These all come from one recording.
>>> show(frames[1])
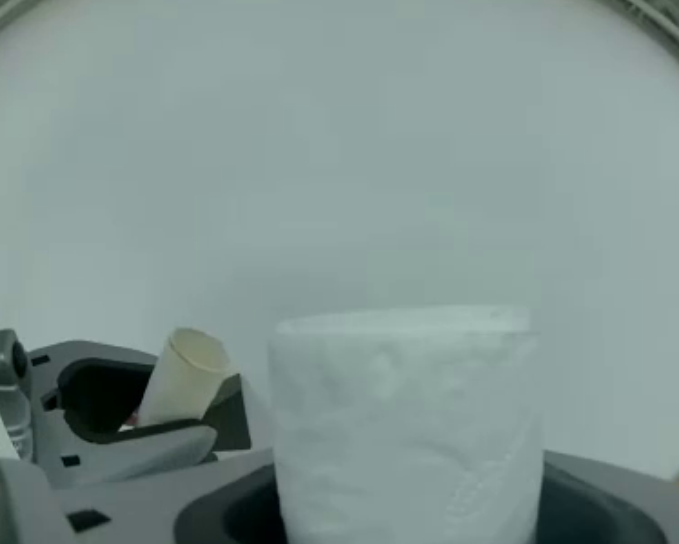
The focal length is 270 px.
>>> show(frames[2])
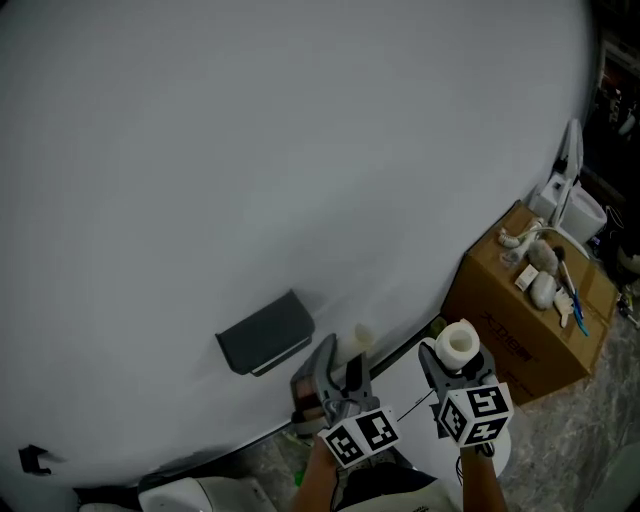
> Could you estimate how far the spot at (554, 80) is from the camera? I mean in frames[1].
Approx. 0.427 meters
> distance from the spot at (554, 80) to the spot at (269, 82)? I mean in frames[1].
Approx. 0.573 meters
